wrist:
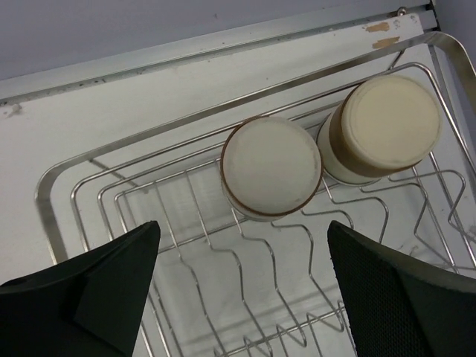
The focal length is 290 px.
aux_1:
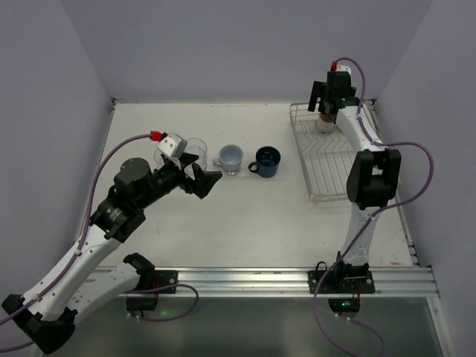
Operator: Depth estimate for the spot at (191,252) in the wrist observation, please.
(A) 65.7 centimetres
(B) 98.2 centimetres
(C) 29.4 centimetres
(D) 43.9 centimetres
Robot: (C) 29.4 centimetres
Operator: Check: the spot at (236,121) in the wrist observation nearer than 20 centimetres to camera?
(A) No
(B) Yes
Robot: (A) No
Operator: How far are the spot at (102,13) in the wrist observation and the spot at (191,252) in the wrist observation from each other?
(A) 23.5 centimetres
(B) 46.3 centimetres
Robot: (A) 23.5 centimetres
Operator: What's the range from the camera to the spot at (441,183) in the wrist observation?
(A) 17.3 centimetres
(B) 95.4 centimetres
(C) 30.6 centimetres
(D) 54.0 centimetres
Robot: (C) 30.6 centimetres
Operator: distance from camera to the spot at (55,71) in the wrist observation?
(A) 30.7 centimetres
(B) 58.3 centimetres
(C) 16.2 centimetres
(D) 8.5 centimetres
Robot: (A) 30.7 centimetres
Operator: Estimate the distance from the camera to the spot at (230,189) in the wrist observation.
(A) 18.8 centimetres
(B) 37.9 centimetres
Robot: (A) 18.8 centimetres
